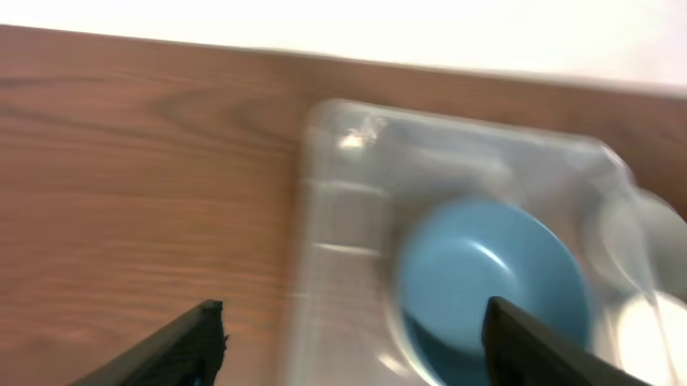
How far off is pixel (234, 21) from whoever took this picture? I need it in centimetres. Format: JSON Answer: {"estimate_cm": 40.4}
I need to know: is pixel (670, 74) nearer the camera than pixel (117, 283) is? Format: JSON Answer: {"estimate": false}
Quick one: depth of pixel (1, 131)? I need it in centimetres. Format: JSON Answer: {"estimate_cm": 36.3}
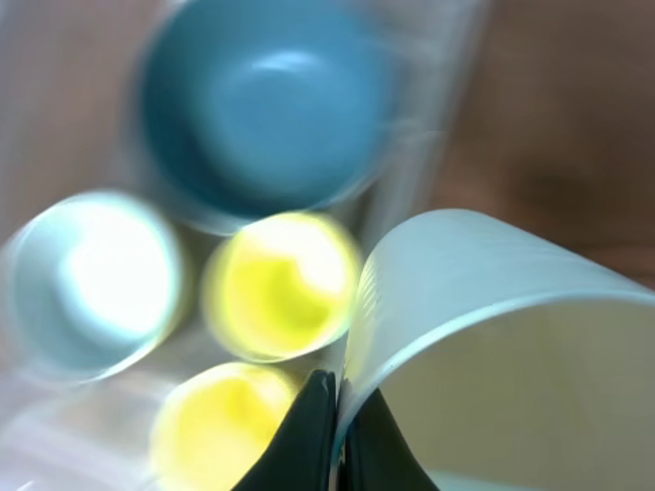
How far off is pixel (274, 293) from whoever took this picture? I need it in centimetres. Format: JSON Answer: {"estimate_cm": 25.6}
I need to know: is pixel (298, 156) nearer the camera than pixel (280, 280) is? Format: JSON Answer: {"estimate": false}
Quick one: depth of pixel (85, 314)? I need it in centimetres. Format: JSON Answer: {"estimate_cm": 33.9}
